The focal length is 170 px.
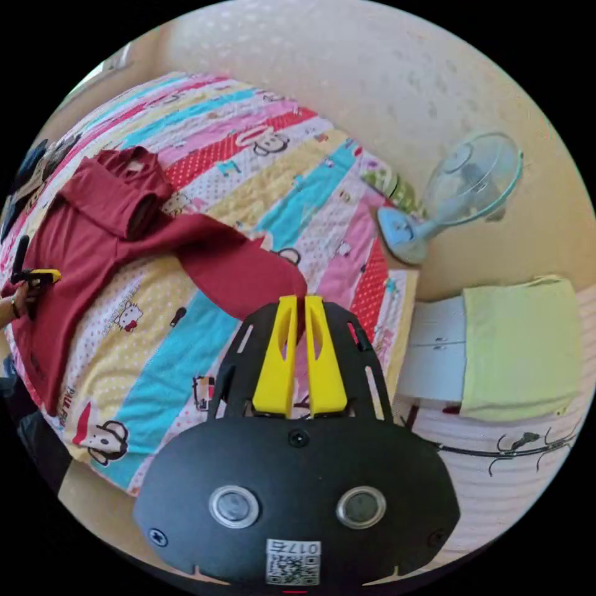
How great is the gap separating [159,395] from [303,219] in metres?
0.520

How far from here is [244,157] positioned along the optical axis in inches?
15.13

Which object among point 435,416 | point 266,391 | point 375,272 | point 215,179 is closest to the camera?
point 266,391

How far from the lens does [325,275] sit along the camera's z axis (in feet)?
1.410

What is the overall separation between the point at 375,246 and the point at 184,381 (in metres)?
0.648

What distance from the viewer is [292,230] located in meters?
0.419

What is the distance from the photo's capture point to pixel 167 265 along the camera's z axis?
270 millimetres

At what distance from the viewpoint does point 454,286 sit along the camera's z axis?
1087 mm

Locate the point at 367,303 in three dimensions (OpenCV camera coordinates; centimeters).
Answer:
(19.3, -0.3, 46.8)

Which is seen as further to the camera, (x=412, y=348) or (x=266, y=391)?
(x=412, y=348)

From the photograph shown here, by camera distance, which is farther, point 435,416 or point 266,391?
point 435,416

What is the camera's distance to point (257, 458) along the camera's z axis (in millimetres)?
38

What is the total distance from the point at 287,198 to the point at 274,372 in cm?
48.0

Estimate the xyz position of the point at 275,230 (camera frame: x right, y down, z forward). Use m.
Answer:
(-0.056, -0.181, 0.400)

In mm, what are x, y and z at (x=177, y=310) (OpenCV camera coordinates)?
(-224, 11, 273)

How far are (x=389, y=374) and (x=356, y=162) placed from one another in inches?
34.62

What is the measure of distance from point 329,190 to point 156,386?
701 millimetres

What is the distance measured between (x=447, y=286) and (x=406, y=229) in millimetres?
974

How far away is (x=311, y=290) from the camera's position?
15.96 inches

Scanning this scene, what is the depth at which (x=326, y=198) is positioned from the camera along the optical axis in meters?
0.492

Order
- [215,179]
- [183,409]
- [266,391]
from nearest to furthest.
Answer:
[266,391], [183,409], [215,179]

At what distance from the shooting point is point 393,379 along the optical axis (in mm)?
460

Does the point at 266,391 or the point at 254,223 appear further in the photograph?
the point at 254,223
